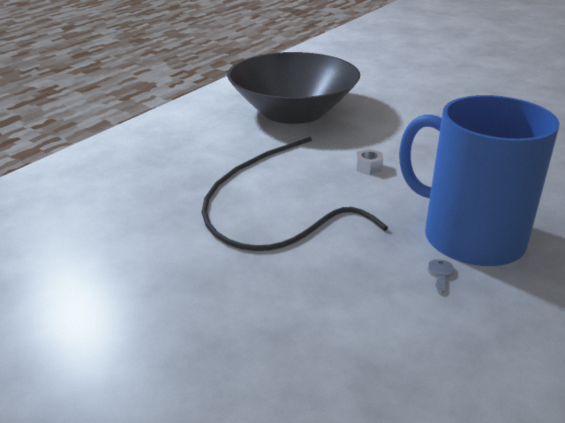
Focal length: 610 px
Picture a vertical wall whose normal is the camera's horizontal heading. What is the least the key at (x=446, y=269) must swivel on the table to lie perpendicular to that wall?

13°

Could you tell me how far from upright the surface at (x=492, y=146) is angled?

0°

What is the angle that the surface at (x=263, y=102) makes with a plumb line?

38°

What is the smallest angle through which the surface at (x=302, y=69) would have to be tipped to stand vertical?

40°

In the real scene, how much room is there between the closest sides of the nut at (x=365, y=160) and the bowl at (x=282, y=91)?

78 millimeters

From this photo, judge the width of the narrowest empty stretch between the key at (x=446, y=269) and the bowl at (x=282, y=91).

246 millimeters

